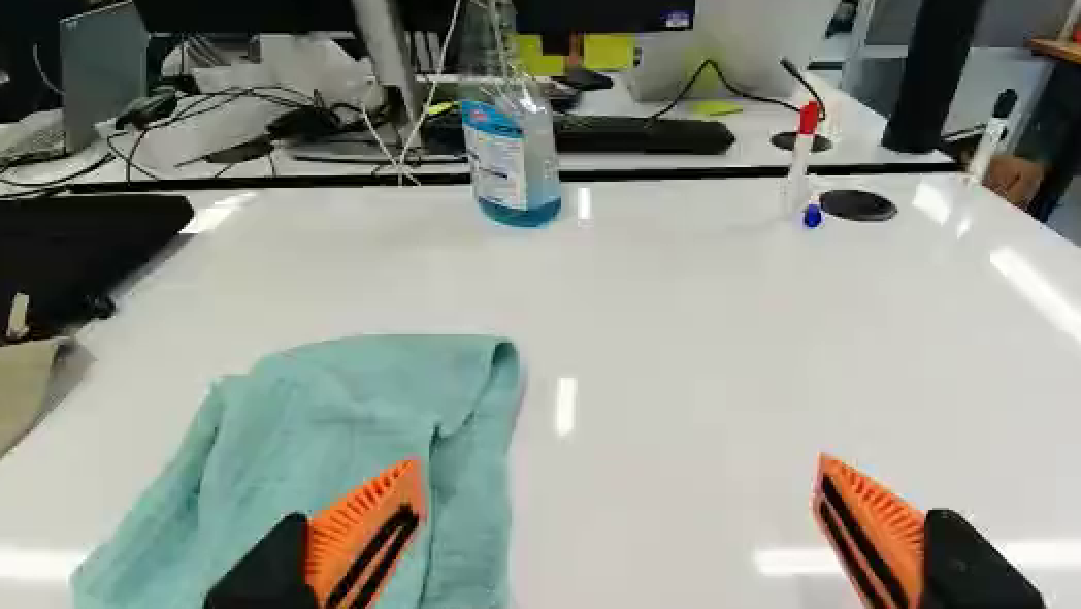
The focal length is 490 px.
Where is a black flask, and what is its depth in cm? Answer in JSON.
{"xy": [941, 40], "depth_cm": 62.9}
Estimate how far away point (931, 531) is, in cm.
12.2
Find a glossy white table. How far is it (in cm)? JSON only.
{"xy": [760, 366], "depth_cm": 36.3}
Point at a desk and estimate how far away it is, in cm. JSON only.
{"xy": [685, 166], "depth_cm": 67.8}
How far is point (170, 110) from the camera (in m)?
0.676
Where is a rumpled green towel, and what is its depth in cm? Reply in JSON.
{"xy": [347, 449], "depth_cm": 24.4}
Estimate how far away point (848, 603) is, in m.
0.232
